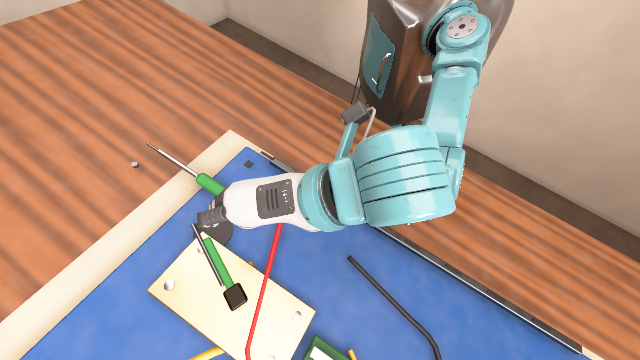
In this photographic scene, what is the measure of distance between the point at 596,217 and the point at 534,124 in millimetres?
900

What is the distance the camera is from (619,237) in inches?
65.81

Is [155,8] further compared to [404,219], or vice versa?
[155,8]

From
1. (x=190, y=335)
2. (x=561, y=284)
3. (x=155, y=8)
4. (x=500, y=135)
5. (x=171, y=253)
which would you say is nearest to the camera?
(x=190, y=335)

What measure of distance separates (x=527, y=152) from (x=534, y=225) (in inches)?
56.46

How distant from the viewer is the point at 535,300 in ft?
1.693

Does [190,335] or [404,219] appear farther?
[190,335]

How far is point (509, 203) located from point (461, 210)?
0.156 metres

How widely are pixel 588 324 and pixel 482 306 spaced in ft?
0.872

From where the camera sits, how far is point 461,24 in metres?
0.477

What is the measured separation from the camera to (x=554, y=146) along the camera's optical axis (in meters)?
1.570

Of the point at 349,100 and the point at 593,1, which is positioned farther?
the point at 349,100

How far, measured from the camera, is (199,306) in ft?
1.249

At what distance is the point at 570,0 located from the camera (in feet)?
3.639

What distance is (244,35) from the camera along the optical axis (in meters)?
2.107

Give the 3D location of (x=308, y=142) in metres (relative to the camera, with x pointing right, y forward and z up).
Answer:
(-0.030, 0.628, 0.098)

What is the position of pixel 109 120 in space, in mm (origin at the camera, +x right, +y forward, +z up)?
(-492, 560, 139)

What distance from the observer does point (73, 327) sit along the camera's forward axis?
1.147 ft

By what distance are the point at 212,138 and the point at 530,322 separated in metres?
0.765

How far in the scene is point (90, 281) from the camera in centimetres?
39.8

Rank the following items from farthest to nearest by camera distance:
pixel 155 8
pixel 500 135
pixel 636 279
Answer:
pixel 500 135, pixel 155 8, pixel 636 279

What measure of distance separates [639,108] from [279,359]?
2034mm

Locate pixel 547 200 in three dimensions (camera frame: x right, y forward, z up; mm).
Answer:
(1644, 1732, -148)
